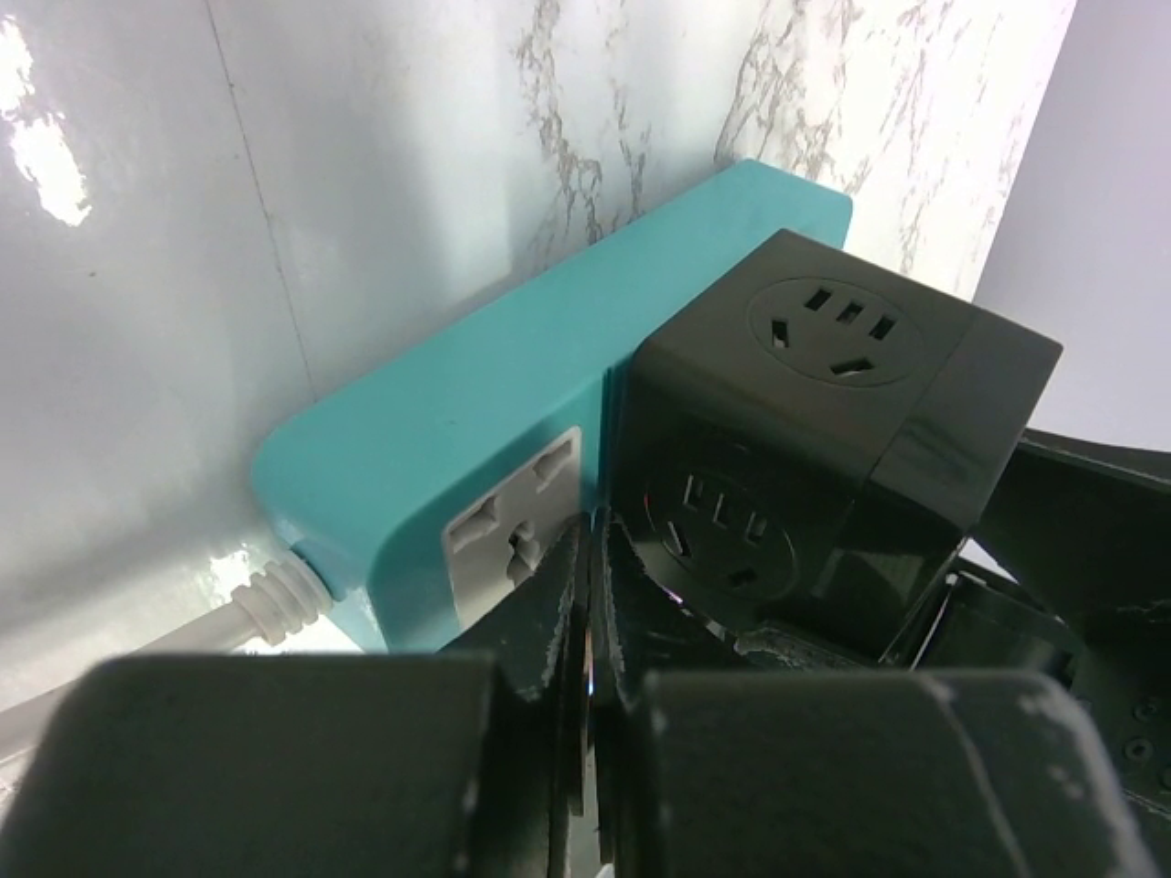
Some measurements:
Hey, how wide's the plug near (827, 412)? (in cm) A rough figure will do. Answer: 6 cm
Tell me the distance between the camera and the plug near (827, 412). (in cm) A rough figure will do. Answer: 12 cm
